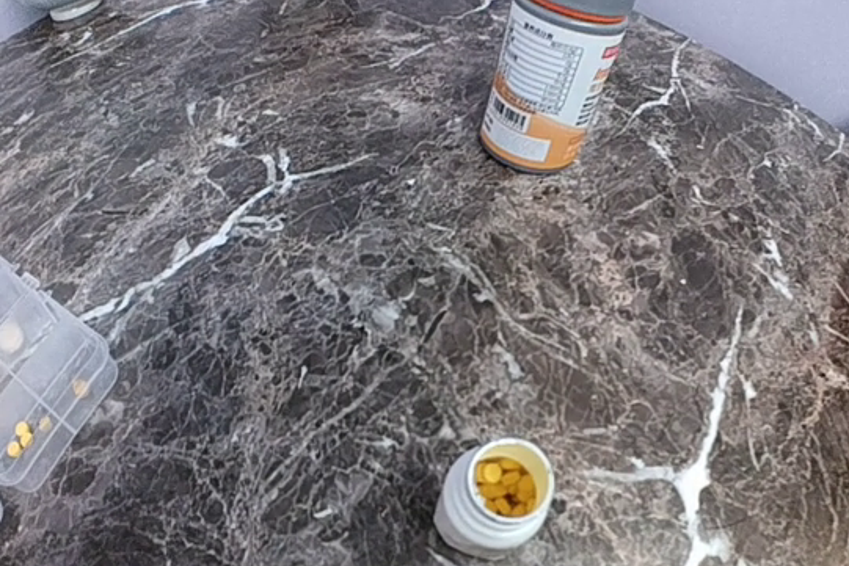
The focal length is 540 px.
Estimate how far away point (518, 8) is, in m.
0.193
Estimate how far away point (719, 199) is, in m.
0.285
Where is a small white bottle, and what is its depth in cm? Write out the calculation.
Location: (468, 526)
Endpoints: (444, 480), (546, 514)
Size in pixels = sqrt((546 - 444)^2 + (514 - 480)^2) = 108 px
Actual size: about 2.8 cm
Distance = focal length * actual size / size in pixels = 540 * 2.8 / 108 = 14.0 cm
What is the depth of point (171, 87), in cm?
25.5
